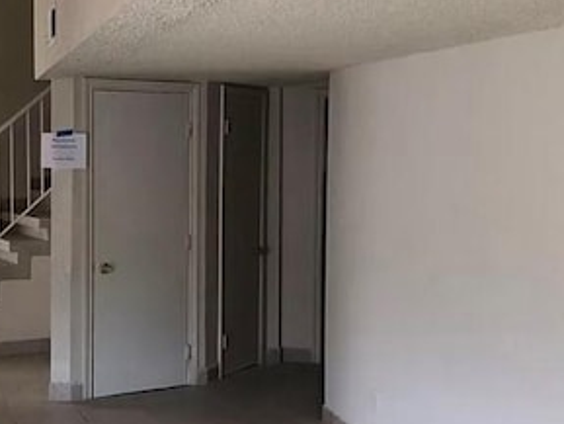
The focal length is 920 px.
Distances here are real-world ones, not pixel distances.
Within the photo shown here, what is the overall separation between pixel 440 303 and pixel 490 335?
403 millimetres

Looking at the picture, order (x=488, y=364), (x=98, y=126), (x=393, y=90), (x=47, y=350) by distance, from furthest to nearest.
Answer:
1. (x=47, y=350)
2. (x=98, y=126)
3. (x=393, y=90)
4. (x=488, y=364)

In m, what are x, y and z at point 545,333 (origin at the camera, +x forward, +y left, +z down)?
(3.46, -0.93, 0.43)

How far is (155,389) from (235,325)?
814mm

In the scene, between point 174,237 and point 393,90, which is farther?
point 174,237

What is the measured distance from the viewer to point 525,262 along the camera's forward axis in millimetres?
3568

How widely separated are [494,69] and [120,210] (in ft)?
9.05

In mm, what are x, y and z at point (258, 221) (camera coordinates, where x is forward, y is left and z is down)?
(6692, 176, 69)

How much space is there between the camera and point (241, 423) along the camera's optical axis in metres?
5.30

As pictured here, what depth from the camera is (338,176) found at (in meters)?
5.13

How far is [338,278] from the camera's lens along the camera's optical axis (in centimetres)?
516

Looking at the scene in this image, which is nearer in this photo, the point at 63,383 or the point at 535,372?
the point at 535,372

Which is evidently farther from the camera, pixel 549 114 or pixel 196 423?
pixel 196 423

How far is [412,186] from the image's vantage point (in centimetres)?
436

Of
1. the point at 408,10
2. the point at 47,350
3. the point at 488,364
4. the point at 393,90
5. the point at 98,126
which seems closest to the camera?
the point at 408,10

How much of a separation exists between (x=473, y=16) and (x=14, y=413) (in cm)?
361

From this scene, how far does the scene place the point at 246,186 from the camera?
6.51m

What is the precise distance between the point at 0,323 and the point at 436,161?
13.8 ft

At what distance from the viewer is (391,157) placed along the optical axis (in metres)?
4.56

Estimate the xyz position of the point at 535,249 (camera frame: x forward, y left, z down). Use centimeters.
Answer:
(352, -92, 13)

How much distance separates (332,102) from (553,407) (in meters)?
2.30

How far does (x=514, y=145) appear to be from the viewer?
3.63m

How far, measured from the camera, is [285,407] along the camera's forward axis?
224 inches
